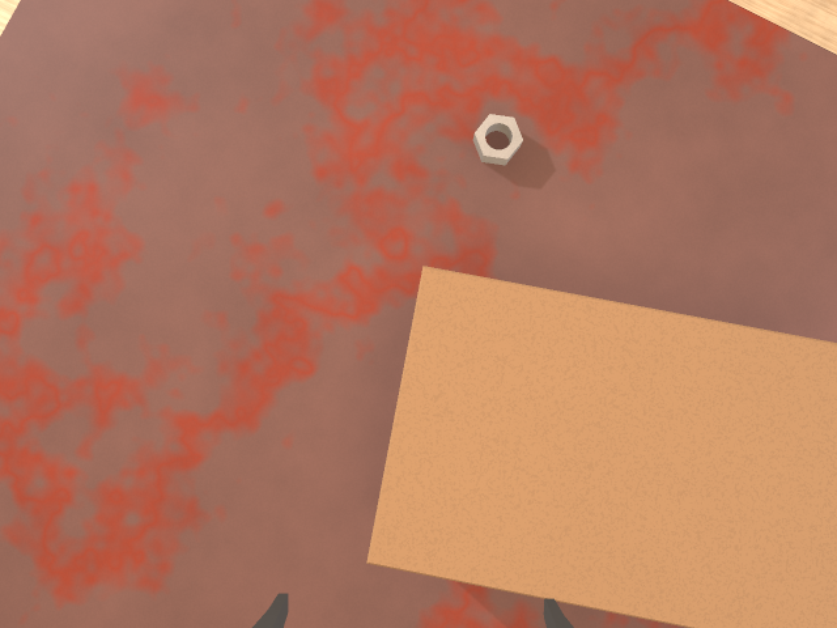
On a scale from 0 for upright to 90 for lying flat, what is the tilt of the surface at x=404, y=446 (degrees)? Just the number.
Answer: 90
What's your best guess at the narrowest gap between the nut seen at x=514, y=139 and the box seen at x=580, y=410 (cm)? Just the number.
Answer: 6
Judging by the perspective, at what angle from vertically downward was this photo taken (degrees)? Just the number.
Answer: 3
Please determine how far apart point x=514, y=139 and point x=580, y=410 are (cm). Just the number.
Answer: 13
